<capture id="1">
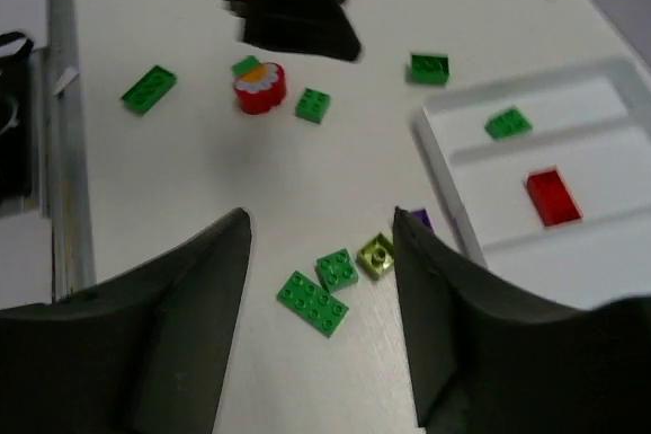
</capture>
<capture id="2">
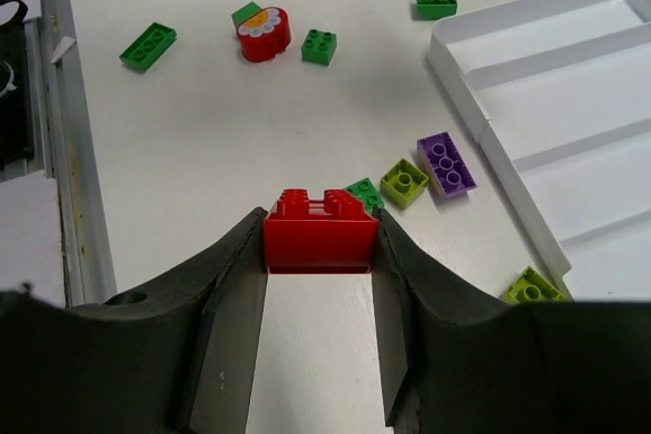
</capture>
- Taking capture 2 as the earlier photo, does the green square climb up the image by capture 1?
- no
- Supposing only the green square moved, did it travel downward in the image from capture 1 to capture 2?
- no
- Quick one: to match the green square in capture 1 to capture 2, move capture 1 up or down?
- up
